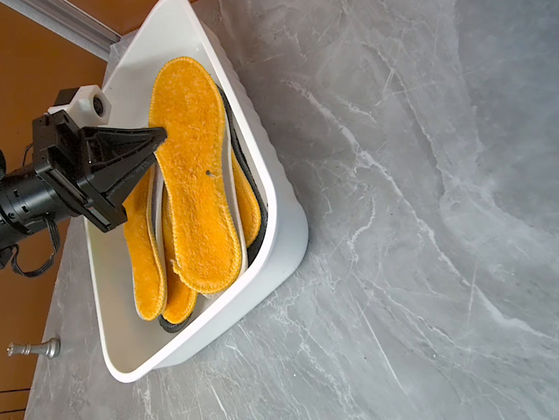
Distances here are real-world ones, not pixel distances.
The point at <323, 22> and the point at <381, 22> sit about 66 mm from each other.
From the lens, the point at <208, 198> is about 340 mm away.
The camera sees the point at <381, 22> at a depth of 331 mm.
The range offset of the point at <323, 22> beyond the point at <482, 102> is 111 mm.
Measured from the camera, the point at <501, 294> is 228 mm away.
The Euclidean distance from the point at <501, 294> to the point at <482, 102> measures 123 mm.
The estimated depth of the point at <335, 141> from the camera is 332 mm.
